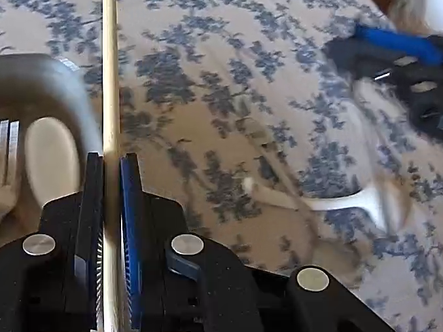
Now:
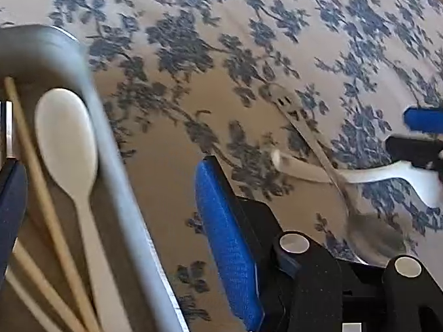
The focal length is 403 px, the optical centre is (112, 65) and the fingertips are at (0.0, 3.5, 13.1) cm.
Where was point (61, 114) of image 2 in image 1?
[49, 140]
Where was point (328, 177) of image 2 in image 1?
[294, 204]
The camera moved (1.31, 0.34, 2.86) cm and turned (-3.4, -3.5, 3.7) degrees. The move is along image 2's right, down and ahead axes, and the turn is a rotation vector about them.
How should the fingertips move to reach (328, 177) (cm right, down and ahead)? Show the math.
Match in image 1: (294, 204)
Lens distortion: too large to triangulate
Depth by eye ≈ 23.7 cm
Right of the camera ≈ 14.6 cm
Down from the camera ≈ 7.6 cm
Offset = (right, down, depth) - fingertips = (14.6, 7.6, 23.7) - (0.0, 3.5, 13.1) = (14.6, 4.1, 10.6) cm
Would closing now pinch that exact spot? no
